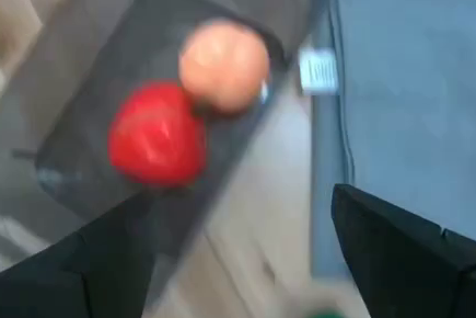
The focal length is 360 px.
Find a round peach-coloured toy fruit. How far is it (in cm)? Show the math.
Location: (223, 59)
Opposite edges: (184, 45), (263, 82)
Span in the image = sqrt((263 - 184)^2 + (82 - 45)^2) = 87 px
Real span ≈ 5.2 cm
Depth = focal length * real span / span in the image = 360 * 5.2 / 87 = 21.5 cm
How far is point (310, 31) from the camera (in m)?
0.246
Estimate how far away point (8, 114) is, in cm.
25.9
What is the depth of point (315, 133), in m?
0.235
